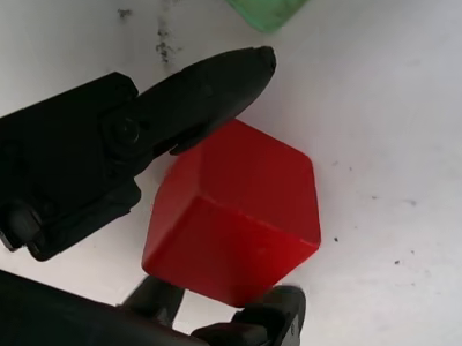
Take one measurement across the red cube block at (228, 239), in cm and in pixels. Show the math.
Actual size: about 6.4 cm
Edges: (203, 295), (274, 139)
Apparent size = sqrt((274 - 203)^2 + (295 - 139)^2) = 171 px
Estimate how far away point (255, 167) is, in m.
0.155
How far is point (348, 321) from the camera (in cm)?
26.3
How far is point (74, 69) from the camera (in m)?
0.162
